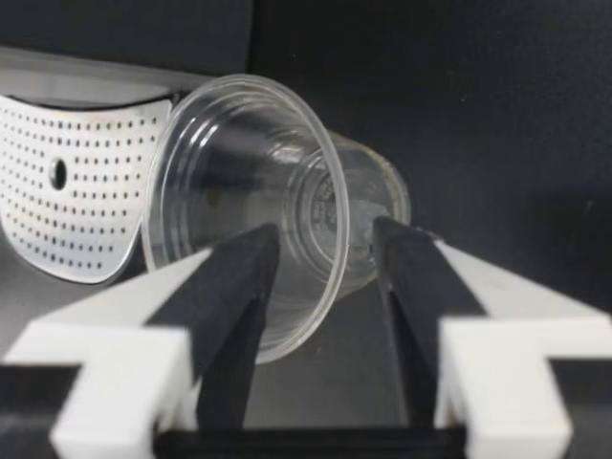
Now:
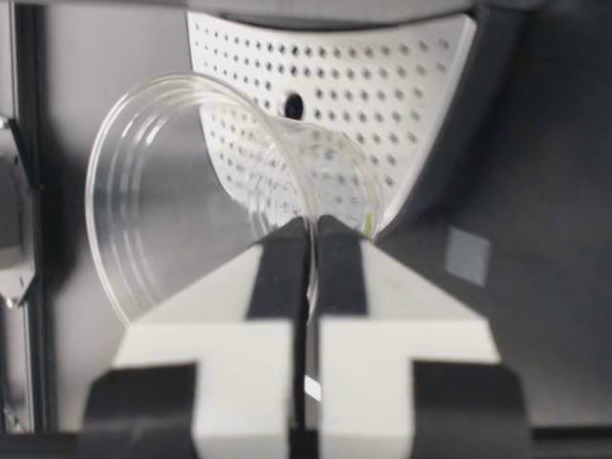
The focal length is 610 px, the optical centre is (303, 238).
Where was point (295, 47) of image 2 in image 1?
[60, 122]
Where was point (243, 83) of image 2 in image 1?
[24, 152]
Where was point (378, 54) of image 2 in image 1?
[114, 128]
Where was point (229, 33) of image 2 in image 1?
[15, 111]
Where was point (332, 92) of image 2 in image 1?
[85, 158]
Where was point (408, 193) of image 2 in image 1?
[135, 239]
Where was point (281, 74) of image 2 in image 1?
[51, 144]
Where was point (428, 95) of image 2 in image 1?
[145, 159]
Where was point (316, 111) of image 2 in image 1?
[75, 174]
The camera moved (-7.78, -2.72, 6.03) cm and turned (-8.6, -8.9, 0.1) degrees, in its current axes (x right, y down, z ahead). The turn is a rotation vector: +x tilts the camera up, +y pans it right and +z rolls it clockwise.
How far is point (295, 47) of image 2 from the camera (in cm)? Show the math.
In image 1: (60, 122)
Lens distortion: small
With the camera's turn undone = (60, 122) rotated by (8.6, 8.9, -0.1) degrees = (157, 32)
Disparity in x = 157 - 295 = -138 px
Pixels from centre = 157 - 303 = -146 px
Depth = (focal length × move right - pixels from centre × move ahead) / disparity = (610 × (-7.78) - (-146) × 6.03) / (-138) = (-4745.8 - (-880.38)) / (-138) = -3865.42 / (-138) = 28.0 cm
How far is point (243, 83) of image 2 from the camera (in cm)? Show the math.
In image 1: (24, 152)
Lens distortion: small
With the camera's turn undone = (24, 152) rotated by (8.6, 8.9, -0.1) degrees = (125, 64)
Disparity in x = 125 - 243 = -118 px
Pixels from centre = 125 - 303 = -178 px
Depth = (focal length × move right - pixels from centre × move ahead) / disparity = (610 × (-7.78) - (-178) × 6.03) / (-118) = (-4745.8 - (-1073.34)) / (-118) = -3672.46 / (-118) = 31.1 cm
